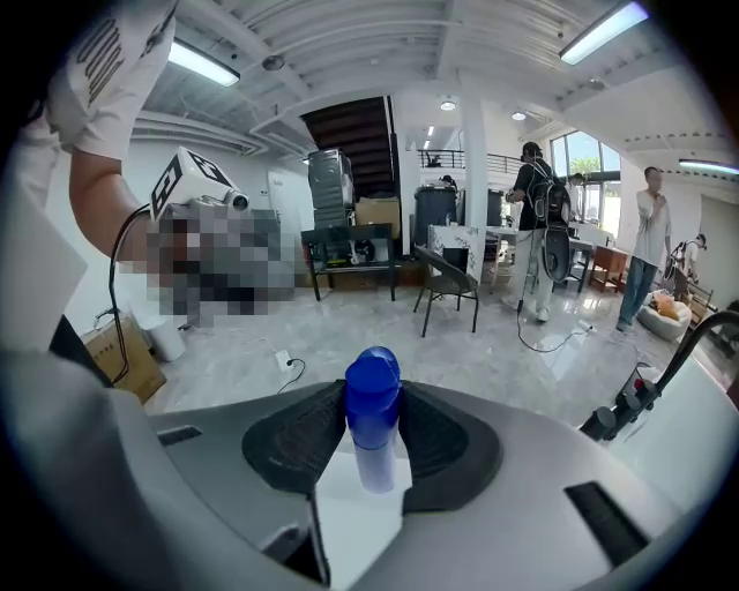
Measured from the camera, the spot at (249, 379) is 1.05 m away.
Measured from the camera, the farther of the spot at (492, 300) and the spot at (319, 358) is the spot at (492, 300).
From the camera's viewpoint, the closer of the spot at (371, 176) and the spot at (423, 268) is the spot at (423, 268).
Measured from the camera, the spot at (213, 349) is 1.35 m away.
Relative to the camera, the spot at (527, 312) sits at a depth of 1.51 m.
